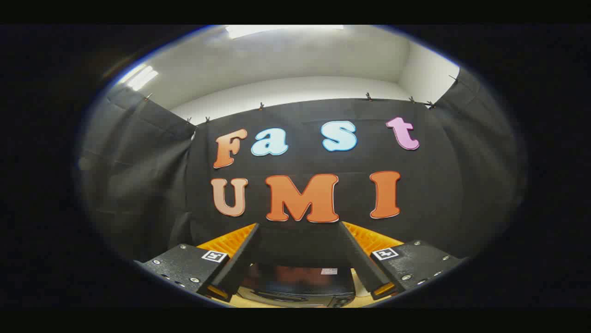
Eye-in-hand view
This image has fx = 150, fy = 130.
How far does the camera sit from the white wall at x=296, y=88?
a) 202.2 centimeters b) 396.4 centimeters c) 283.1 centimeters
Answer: a) 202.2 centimeters
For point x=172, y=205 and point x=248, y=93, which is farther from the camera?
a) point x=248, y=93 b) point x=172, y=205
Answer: a) point x=248, y=93
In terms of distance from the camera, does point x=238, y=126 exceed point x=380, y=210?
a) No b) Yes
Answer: b) Yes
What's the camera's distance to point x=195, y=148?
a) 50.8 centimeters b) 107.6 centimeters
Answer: b) 107.6 centimeters
